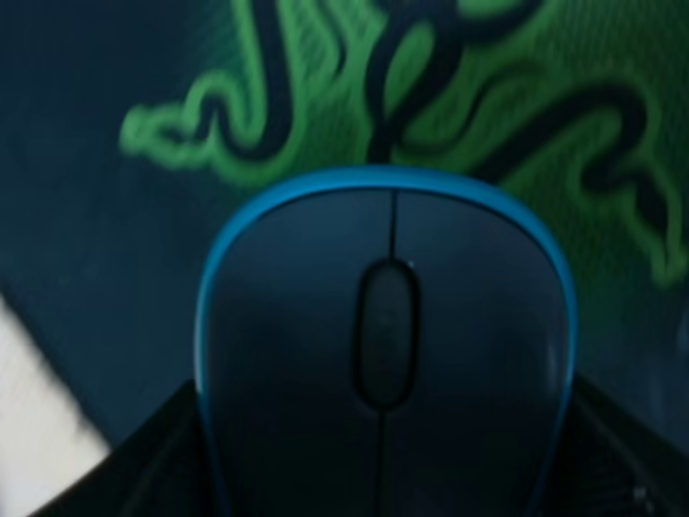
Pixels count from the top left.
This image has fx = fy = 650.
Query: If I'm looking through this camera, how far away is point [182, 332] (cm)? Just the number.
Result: 18.9
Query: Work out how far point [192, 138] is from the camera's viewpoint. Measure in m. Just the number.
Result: 0.180
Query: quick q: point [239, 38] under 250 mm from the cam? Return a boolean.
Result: True
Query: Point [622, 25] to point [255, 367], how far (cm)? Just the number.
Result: 13.0
